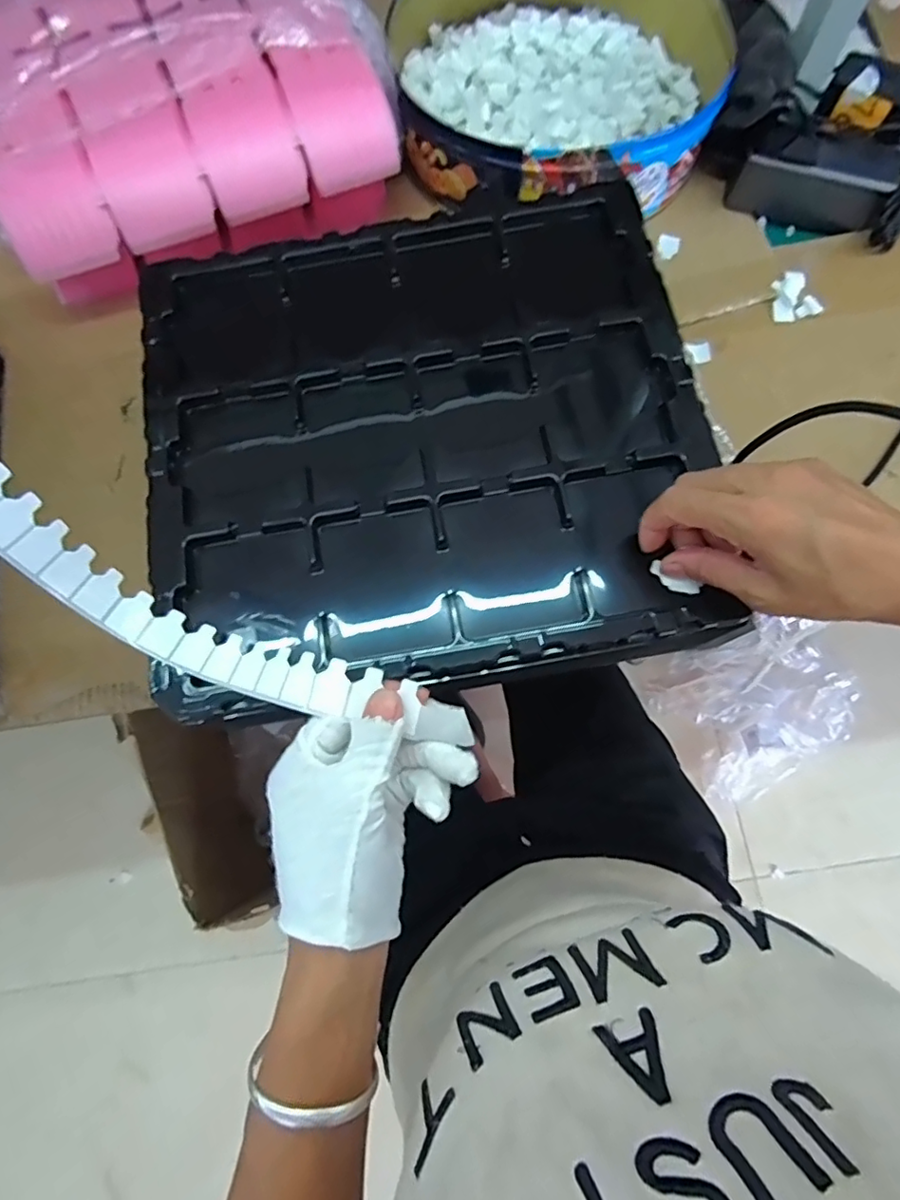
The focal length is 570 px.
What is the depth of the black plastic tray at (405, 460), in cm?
38.6
